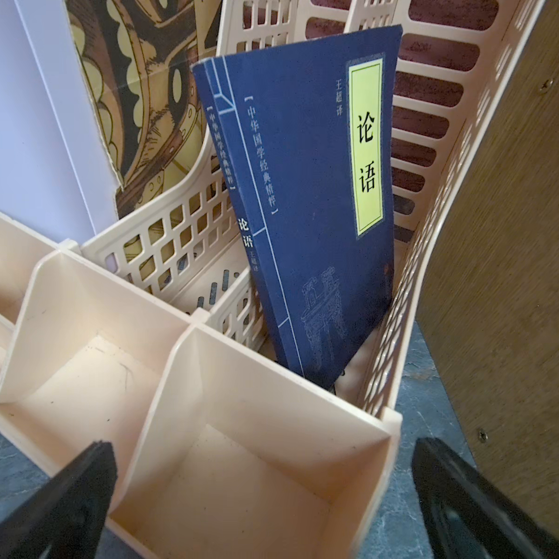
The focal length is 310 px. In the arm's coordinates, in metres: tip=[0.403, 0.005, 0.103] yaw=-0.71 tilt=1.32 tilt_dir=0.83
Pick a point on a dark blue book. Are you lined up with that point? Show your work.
Dark blue book: at (318, 194)
Going straight down, the gripper lands at: (249, 530)
Error right in the image ≈ 0.029 m
Error up in the image ≈ 0.120 m
Image right, in the arm's axes = (cos(yaw), sin(yaw)) = (cos(-0.71), sin(-0.71)) = (0.758, -0.652)
Image up, in the arm's axes = (-sin(yaw), cos(yaw)) = (0.652, 0.758)
Move = error right * image right + error up * image up = 0.029 * (0.758, -0.652) + 0.120 * (0.652, 0.758) = (0.100, 0.072) m
Goal = tip + move = (0.403, 0.005) + (0.100, 0.072) = (0.503, 0.077) m
Length of the move = sqrt(0.100^2 + 0.072^2) = 0.123 m
Lined up (within 0.02 m)? 0.123 >= 0.02, so no
